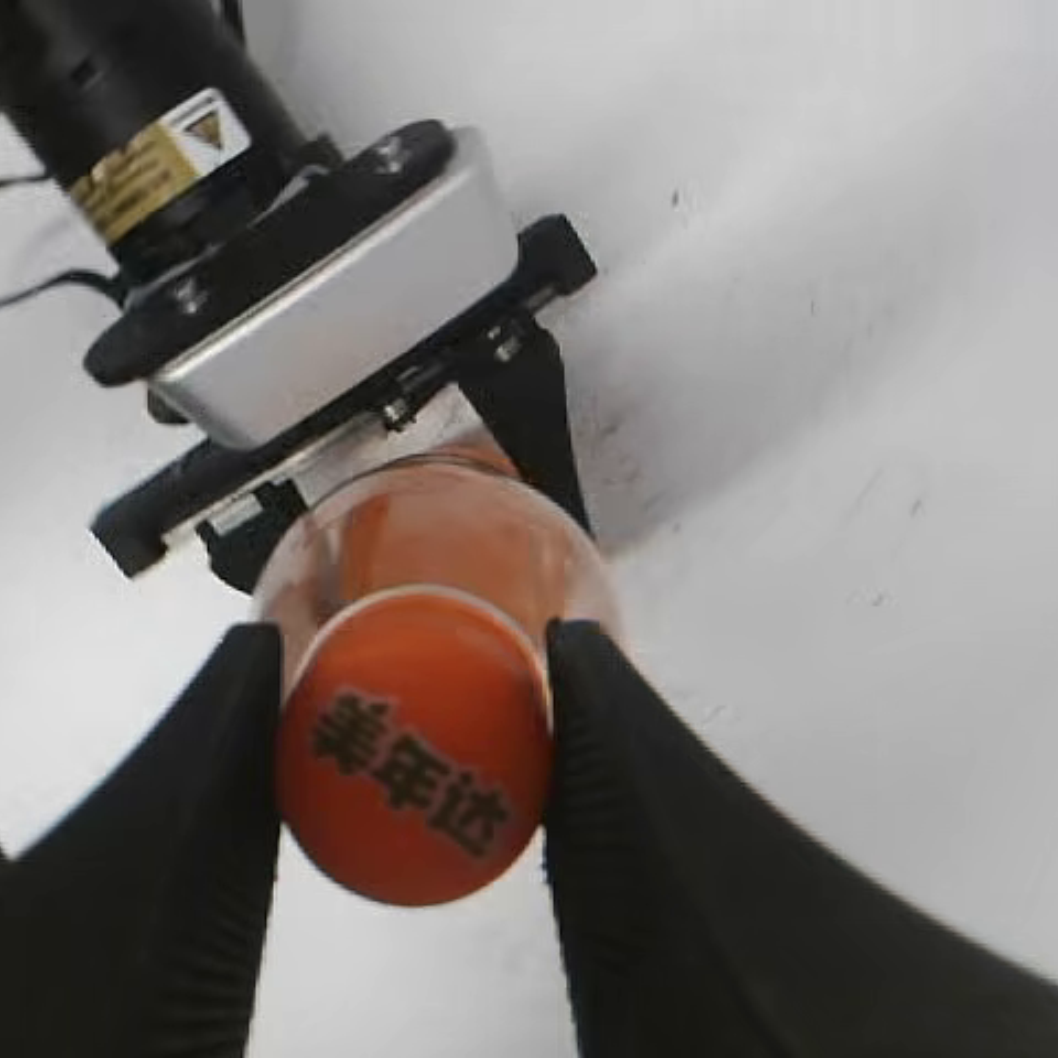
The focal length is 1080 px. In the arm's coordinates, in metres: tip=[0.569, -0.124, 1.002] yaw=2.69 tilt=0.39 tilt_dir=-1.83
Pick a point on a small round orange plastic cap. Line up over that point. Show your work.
Small round orange plastic cap: at (413, 761)
Where the gripper would land: (418, 716)
Offset right in the picture ~ 0.000 m
Offset up in the picture ~ 0.001 m
Picture right, in the arm's axes = (cos(yaw), sin(yaw)) = (cos(2.69), sin(2.69)) = (-0.900, 0.436)
Picture up, in the arm's axes = (-sin(yaw), cos(yaw)) = (-0.436, -0.900)
Move = offset right * picture right + offset up * picture up = 0.000 * (-0.900, 0.436) + 0.001 * (-0.436, -0.900) = (0.000, -0.001) m
New position = tip + move = (0.569, -0.124) + (0.000, -0.001) = (0.569, -0.125) m
Length of the move = sqrt(0.000**2 + (-0.001)**2) = 0.001 m
Lined up to begin with (within 0.02 m)? 0.001 < 0.02, so yes
